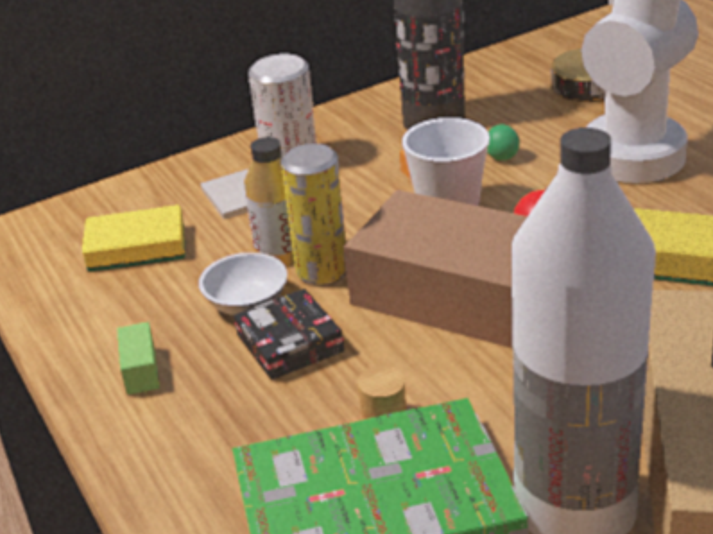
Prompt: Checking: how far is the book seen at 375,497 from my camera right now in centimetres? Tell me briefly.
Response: 87cm, roughly.

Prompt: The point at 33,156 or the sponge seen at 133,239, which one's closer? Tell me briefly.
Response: Should be the sponge seen at 133,239.

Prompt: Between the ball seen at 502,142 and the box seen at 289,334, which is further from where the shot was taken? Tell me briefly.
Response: The ball, I'd say.

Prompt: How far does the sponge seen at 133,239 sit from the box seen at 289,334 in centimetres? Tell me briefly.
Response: About 24cm.

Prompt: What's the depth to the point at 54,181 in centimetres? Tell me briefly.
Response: Somewhere near 147cm.

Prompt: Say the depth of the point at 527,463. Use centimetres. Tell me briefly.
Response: It's about 83cm away.

